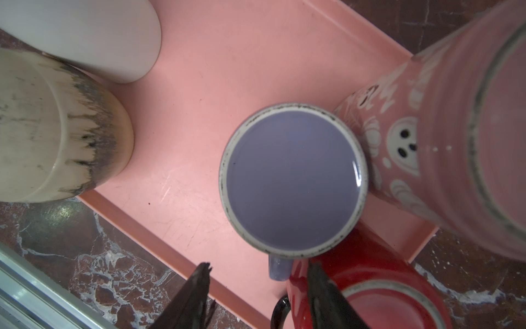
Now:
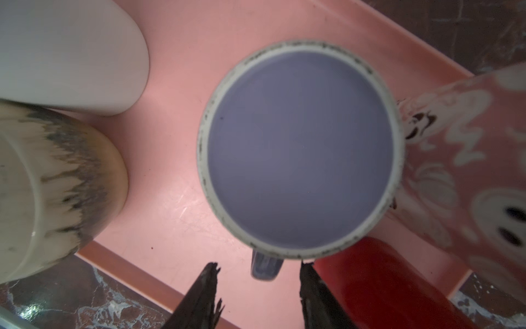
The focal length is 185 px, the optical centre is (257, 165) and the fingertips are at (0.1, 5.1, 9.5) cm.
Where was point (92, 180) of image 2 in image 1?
[106, 127]
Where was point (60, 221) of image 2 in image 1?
[78, 153]
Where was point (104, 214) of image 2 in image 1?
[112, 161]
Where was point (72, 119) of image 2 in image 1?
[93, 79]
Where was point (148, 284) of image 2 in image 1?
[144, 236]
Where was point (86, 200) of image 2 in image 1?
[99, 142]
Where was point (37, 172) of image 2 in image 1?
[65, 109]
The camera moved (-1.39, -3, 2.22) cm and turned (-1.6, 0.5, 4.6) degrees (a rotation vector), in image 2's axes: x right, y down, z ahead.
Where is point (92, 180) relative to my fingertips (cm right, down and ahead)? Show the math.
Match in image 1: (106, 127)
Lens distortion: small, but non-square pixels can throw off triangulation
Depth by eye ≈ 11.8 cm
Right of the camera = (x - centre x) × depth / focal length = (92 - 257) × 11.8 / 185 = -10.5 cm
Down from the camera = (y - centre y) × depth / focal length = (180 - 165) × 11.8 / 185 = 1.0 cm
Offset = (right, down, depth) - fingertips = (-10.5, 1.0, 11.8) - (0.1, 5.1, 9.5) = (-10.6, -4.1, 2.3) cm
Is that point where the fingertips would close? no
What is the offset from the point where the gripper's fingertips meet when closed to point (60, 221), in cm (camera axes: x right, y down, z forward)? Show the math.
Match in image 1: (78, 153)
Lens distortion: small, but non-square pixels can throw off triangulation
Depth by eye ≈ 10.3 cm
Right of the camera ≈ -11.0 cm
Down from the camera ≈ 2.9 cm
Offset = (right, down, depth) - fingertips = (-11.0, 2.9, 10.3) - (0.1, 5.1, 9.5) = (-11.1, -2.2, 0.8) cm
Is that point where the fingertips would close? no
